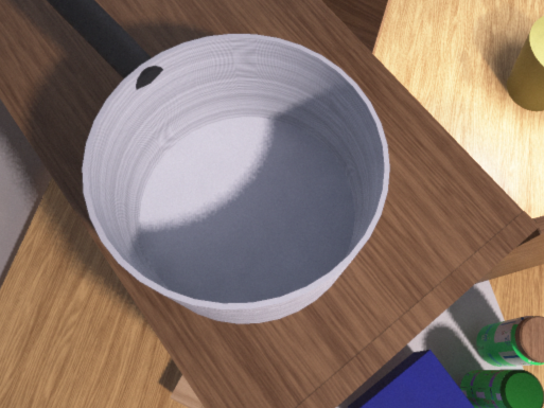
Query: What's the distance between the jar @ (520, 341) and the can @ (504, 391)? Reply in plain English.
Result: A straight line from the jar @ (520, 341) to the can @ (504, 391) would be 6.4 centimeters long.
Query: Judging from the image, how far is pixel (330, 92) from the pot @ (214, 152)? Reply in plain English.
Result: As the crow flies, pixel (330, 92) to the pot @ (214, 152) is 10.8 centimeters.
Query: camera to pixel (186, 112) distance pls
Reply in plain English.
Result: The picture puts pixel (186, 112) at a depth of 34.5 centimeters.
